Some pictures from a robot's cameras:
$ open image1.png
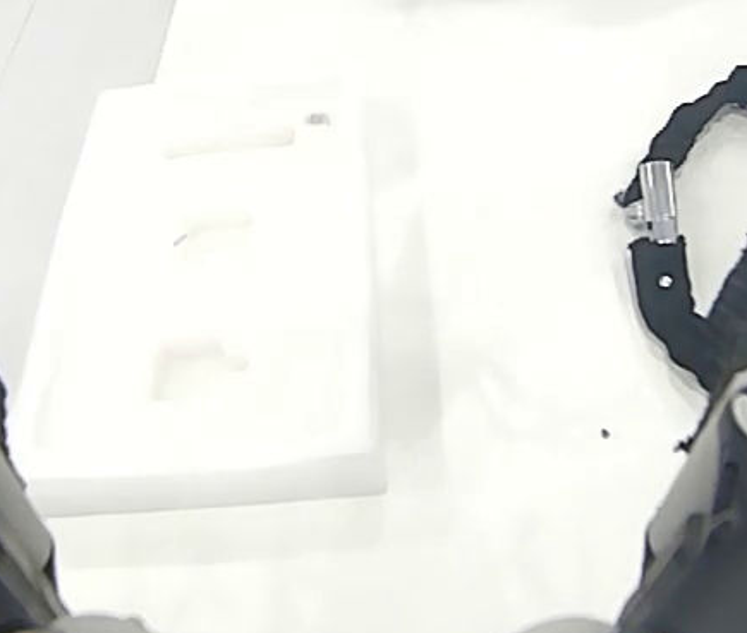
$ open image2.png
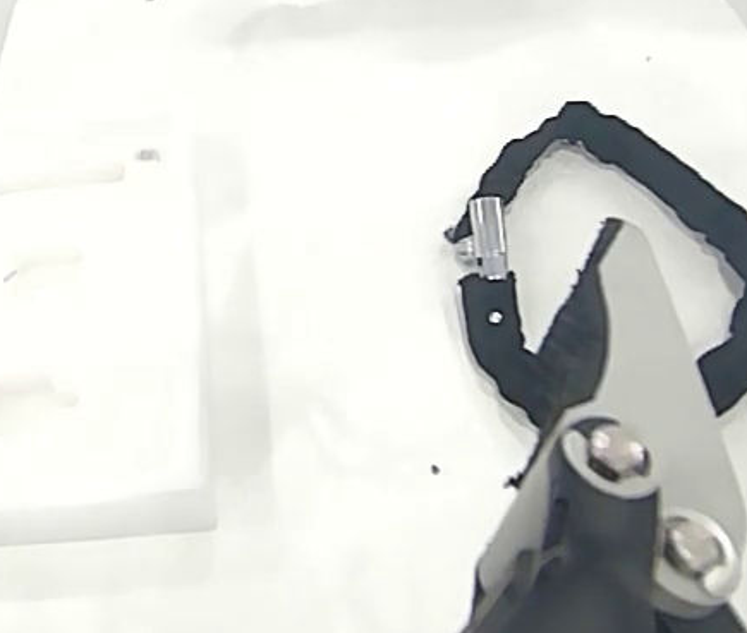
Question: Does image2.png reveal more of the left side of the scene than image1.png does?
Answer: no

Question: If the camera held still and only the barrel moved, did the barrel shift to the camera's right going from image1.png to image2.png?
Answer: no

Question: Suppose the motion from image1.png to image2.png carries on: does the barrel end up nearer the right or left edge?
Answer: left

